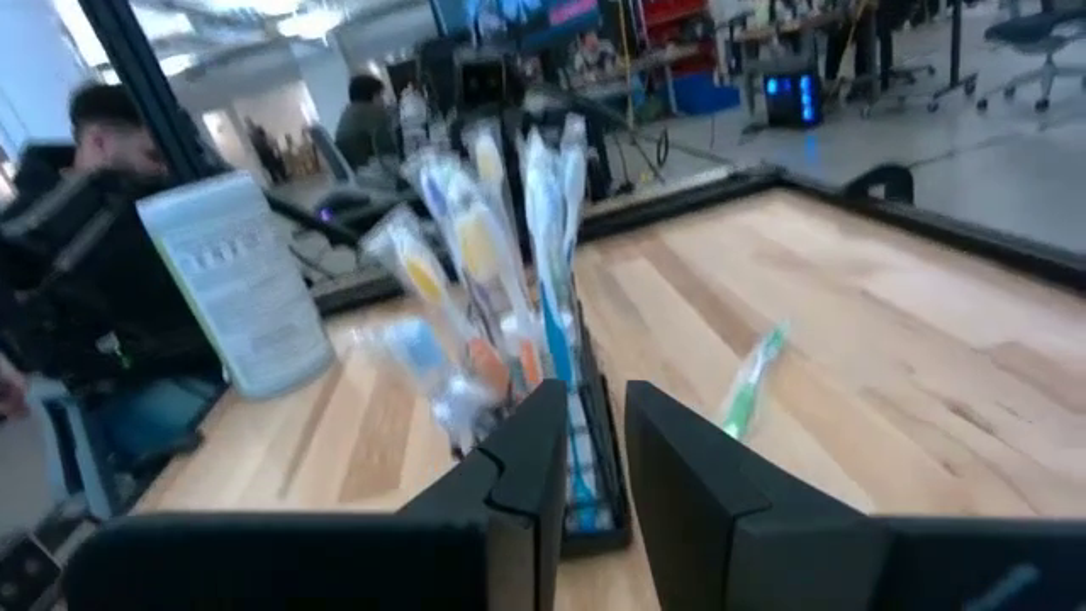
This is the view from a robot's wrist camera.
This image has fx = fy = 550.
Tip to tip, the white labelled bottle near (209, 221) measures about 21.8 centimeters.
The estimated distance from the toothbrush near (767, 350) to the white labelled bottle near (209, 221) is 49.5 centimeters.
Between the white labelled bottle near (209, 221) and the toothbrush near (767, 350), the one that lies farther from the camera is the white labelled bottle.
